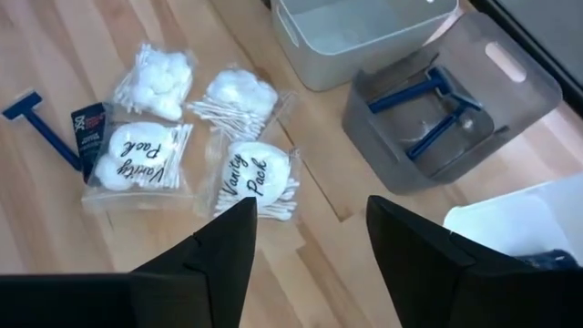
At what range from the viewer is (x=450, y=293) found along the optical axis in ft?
0.219

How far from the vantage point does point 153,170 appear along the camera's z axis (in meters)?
0.299

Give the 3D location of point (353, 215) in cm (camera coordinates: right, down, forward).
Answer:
(7.0, 5.8, 32.7)

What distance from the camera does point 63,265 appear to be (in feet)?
0.947

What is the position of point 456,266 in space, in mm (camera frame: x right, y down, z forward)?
(36, 23, 64)

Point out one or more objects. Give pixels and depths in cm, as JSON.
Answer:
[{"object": "small dark tube", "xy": [87, 132], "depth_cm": 32.1}]

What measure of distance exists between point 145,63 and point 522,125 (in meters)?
0.432

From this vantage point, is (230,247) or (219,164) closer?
(230,247)

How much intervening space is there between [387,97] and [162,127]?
0.266 metres

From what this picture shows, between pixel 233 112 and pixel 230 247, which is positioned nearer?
pixel 230 247

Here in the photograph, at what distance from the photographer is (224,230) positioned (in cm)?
7.8

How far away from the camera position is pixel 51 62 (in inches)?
14.33

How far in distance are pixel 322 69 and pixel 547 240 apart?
12.19 inches

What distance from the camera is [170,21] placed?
39.8 cm

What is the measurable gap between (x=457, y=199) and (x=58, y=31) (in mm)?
539

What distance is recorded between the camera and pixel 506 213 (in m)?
0.334

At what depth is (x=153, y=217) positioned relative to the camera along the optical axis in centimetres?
31.1

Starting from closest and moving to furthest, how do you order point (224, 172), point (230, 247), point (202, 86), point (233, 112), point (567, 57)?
point (230, 247) < point (224, 172) < point (233, 112) < point (202, 86) < point (567, 57)
